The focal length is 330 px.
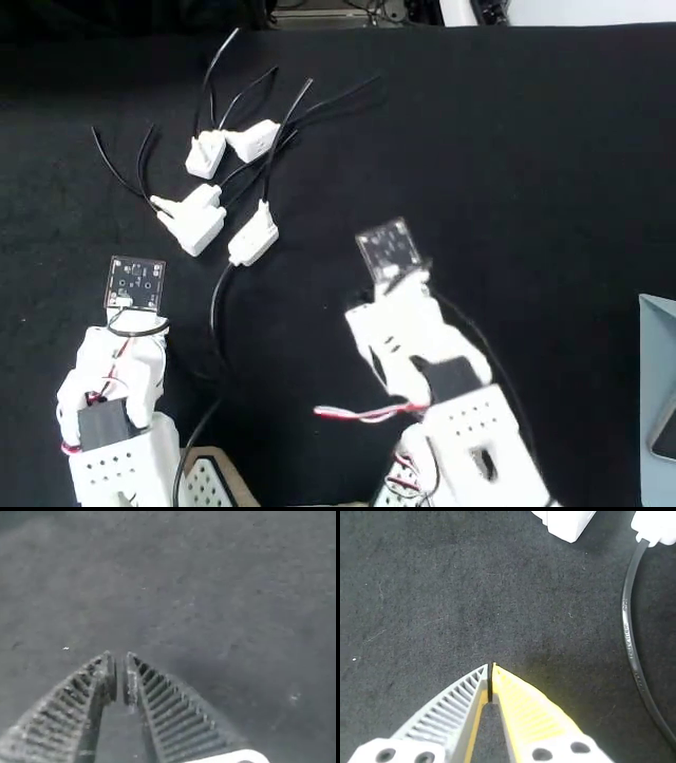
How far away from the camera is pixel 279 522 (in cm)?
18.7

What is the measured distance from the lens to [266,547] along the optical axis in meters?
0.18

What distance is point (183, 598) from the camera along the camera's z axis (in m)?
0.17

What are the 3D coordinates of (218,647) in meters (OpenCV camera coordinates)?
(0.025, 0.005, 0.170)

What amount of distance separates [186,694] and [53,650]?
0.273ft

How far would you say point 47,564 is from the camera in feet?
0.55

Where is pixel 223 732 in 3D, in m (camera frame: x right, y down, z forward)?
(0.014, 0.024, 0.089)

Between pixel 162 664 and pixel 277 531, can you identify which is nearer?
pixel 162 664

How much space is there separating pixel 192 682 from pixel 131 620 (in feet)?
0.14

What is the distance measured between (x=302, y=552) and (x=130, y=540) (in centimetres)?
9.3

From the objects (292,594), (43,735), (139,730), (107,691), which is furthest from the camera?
(292,594)

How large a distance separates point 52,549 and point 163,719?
4.60 inches

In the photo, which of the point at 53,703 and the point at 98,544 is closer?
the point at 53,703

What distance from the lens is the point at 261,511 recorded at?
187mm

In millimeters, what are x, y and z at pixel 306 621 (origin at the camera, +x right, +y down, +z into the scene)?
(70, -8, 177)

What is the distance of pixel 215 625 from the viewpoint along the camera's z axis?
172mm

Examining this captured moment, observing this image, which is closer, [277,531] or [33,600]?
[33,600]

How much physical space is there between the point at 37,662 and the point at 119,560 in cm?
6.6

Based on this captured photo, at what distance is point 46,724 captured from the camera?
92mm

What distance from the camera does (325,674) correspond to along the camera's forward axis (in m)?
0.17

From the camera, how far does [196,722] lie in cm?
9.4

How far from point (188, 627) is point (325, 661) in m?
0.07

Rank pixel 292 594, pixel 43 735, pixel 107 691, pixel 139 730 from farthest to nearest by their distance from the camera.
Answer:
pixel 292 594, pixel 139 730, pixel 107 691, pixel 43 735
